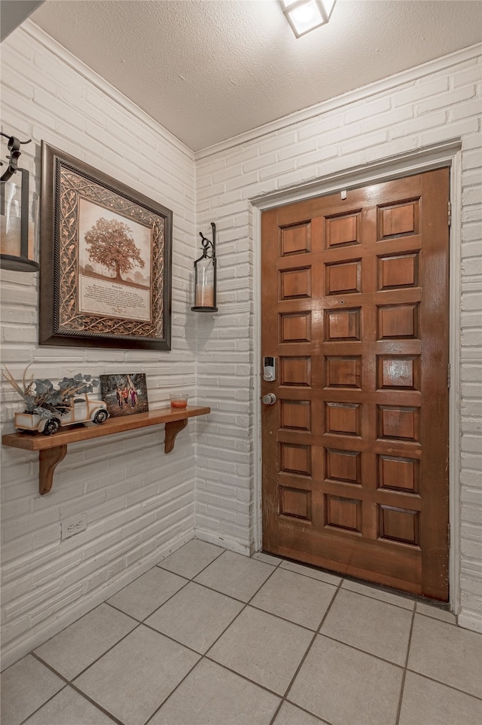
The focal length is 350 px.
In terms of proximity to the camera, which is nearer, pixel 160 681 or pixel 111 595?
pixel 160 681

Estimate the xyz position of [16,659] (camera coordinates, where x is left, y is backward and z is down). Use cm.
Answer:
(88, -138, 117)

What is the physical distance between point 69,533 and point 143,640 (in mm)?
556

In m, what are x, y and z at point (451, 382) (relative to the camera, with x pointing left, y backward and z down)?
(-0.99, -1.66, 0.09)

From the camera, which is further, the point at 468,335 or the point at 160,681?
the point at 468,335

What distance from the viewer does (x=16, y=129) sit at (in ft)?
4.66

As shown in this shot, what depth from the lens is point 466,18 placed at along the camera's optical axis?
145 cm

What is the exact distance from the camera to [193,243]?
2352 millimetres

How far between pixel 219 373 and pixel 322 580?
131 cm

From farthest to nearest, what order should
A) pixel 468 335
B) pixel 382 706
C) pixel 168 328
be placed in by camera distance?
1. pixel 168 328
2. pixel 468 335
3. pixel 382 706

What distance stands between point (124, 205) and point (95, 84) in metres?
0.55

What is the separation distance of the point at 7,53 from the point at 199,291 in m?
1.29

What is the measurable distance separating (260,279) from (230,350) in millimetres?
474

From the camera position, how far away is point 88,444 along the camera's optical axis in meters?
1.70

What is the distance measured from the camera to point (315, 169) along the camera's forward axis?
6.38 ft

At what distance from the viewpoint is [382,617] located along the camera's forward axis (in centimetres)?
162

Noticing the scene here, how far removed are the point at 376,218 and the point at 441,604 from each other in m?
1.94

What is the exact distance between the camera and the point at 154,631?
153 centimetres

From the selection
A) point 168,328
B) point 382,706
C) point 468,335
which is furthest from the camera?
point 168,328

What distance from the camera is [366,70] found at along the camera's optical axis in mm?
1712

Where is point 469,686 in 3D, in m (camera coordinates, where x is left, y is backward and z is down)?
(-0.84, -1.28, 1.18)

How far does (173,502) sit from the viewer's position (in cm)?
219

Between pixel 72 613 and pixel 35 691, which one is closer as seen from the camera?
pixel 35 691
